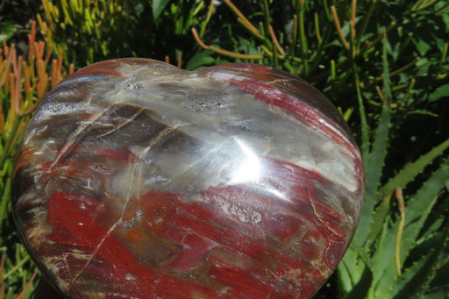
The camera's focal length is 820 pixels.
- What's the range from the camera to the aloe leaf at pixel (x=375, y=157) (m)?
- 0.721 m.
- What's the range from the camera to the spot at pixel (x=150, y=177) (m)?
- 0.485 m.
- What's the range from the camera to the spot at pixel (x=206, y=151) (m)?
- 0.486 m.
- What's the range from the camera to the spot at pixel (x=303, y=276) (m)?
- 0.490 m.
- What's the range from the camera to the spot at pixel (x=38, y=210) (m)?
- 0.500 m.
- Give the 3D distance separating the spot at pixel (x=303, y=276) and the aloe leaf at pixel (x=375, y=157). [m]
- 0.263 m.
